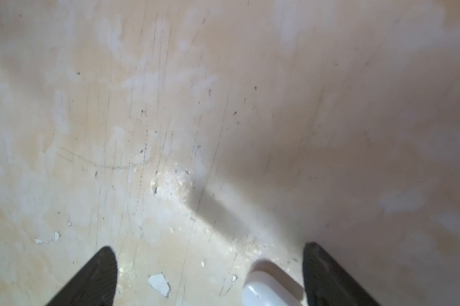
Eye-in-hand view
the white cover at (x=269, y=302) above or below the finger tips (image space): Below.
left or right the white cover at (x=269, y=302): Right.
